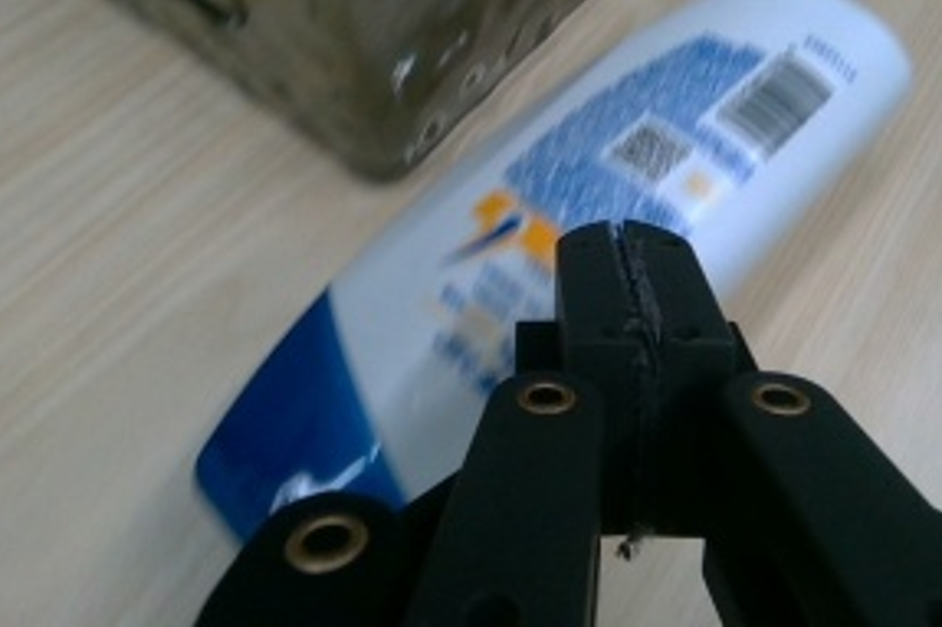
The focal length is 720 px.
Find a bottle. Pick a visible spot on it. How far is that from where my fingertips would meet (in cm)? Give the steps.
Where the fingertips would meet: pixel (615, 280), depth ≈ 11.4 cm
Bottle: pixel (707, 126), depth ≈ 15.0 cm
Forward = object depth − fingertip depth = 15.0 − 11.4 = 3.6 cm
Right of the fingertips ≈ 2.2 cm
Down from the fingertips ≈ -3.0 cm
Total distance = √(forward² + right² + down²) = √(3.6² + 2.2² + (-3.0)²) = 5.2 cm
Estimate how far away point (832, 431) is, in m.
0.066
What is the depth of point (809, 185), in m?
0.154
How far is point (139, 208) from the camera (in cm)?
16.5
